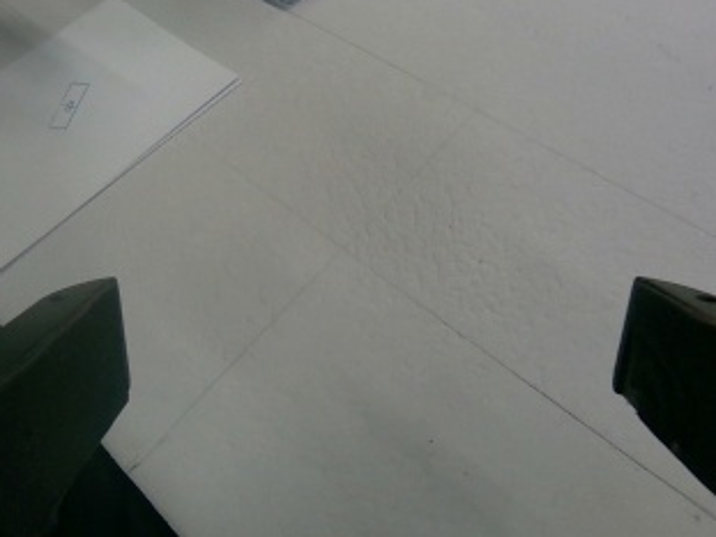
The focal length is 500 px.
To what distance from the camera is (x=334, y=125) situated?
0.734 ft

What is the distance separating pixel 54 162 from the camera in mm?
215

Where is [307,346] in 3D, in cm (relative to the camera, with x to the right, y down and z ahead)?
(-1.8, 2.8, 17.7)

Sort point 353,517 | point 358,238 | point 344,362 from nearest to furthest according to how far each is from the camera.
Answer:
point 353,517 < point 344,362 < point 358,238

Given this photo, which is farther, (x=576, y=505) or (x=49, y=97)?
(x=49, y=97)

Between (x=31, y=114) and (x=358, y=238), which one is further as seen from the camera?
(x=31, y=114)

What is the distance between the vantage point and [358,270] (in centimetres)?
19.1

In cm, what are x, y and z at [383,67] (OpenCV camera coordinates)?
(1.2, -9.6, 24.0)

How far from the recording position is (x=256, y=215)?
20.2 centimetres

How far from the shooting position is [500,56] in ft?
0.795

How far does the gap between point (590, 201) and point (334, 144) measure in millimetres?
107

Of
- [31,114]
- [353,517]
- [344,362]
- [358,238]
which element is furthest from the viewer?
[31,114]

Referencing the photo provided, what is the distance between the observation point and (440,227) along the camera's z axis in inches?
7.84

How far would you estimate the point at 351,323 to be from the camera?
0.594 ft

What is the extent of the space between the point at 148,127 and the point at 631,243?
20.9cm

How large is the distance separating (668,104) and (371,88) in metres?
0.130

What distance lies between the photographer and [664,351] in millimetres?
86

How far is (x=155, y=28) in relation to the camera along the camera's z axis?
256 millimetres

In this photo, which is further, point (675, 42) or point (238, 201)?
point (675, 42)

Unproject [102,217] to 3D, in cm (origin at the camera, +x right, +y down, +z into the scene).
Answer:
(-10.7, -2.1, 20.2)

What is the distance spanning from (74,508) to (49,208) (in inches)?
4.83

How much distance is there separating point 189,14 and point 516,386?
24.4 centimetres

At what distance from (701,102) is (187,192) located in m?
0.226
